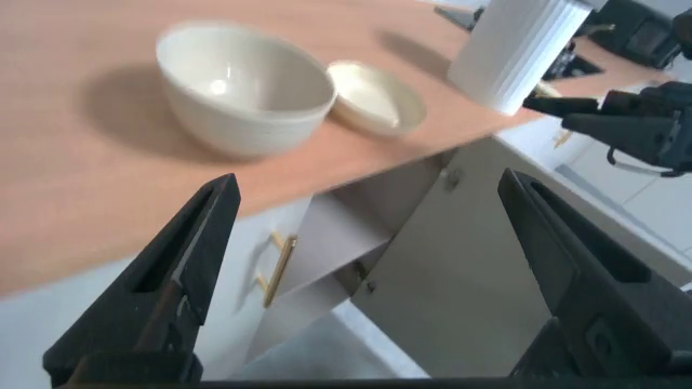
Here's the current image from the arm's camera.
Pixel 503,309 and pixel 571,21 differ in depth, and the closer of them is pixel 571,21.
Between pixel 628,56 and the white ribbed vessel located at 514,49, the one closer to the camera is the white ribbed vessel located at 514,49.
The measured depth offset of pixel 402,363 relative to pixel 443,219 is 32.4 cm.
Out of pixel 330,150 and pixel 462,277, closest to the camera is pixel 330,150.
